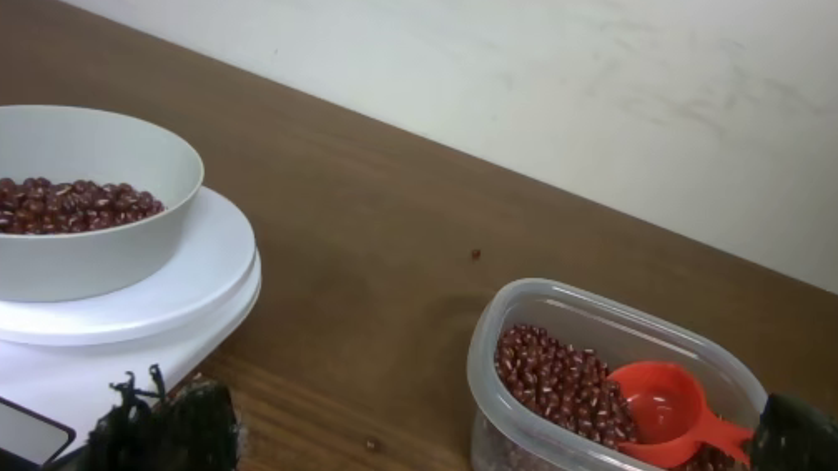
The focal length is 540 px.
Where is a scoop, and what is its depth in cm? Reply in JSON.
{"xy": [679, 425], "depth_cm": 28.5}
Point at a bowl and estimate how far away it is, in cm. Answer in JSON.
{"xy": [62, 143], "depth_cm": 29.5}
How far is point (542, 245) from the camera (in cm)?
50.8
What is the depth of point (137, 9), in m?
0.63
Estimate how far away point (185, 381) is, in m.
0.27
